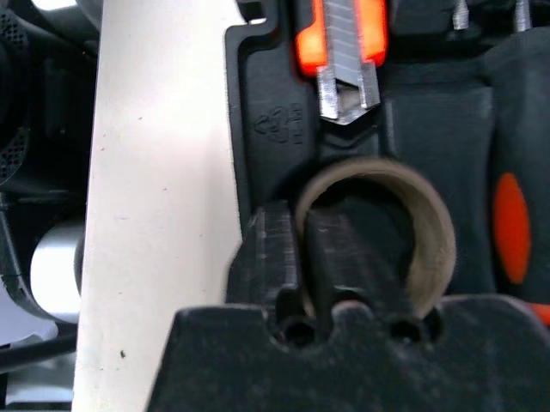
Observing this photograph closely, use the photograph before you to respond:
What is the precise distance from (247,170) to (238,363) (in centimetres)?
7.7

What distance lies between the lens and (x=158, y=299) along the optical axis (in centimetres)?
12.2

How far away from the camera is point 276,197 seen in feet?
0.380

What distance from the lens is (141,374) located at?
4.68 inches

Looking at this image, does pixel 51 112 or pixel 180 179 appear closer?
pixel 180 179

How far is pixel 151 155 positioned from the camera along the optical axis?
12.9 centimetres

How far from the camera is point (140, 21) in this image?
137 mm

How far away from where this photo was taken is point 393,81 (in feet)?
0.366

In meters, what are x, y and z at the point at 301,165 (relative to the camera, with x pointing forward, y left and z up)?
(0.110, -0.010, 0.013)

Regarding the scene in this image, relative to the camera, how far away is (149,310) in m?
0.121

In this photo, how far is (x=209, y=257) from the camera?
121 millimetres

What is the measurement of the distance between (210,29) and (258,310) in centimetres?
11.5

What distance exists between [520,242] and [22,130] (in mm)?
269

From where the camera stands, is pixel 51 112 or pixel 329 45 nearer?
pixel 329 45

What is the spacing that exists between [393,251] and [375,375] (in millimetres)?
69

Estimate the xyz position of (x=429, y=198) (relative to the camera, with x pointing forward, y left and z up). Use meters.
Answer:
(0.106, -0.050, 0.002)

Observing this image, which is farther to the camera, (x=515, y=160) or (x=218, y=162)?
(x=218, y=162)

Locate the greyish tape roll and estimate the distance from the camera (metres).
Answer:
(430, 248), 0.106 metres
